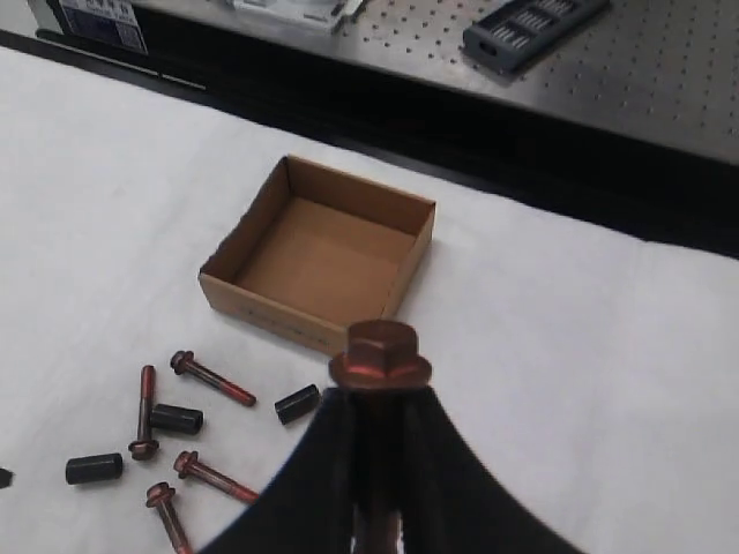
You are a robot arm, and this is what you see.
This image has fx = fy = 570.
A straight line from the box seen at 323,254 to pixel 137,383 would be 19.1 cm long.
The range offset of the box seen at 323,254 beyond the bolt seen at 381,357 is 42.9 cm.
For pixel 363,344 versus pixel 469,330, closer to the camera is pixel 363,344.
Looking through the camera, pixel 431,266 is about 52.6 cm away.
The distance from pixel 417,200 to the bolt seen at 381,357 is 41.0 cm.
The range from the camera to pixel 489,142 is 60.2 cm.
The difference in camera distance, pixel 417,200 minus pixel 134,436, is 6.9 cm.
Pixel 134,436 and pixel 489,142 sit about 43.4 cm from each other.
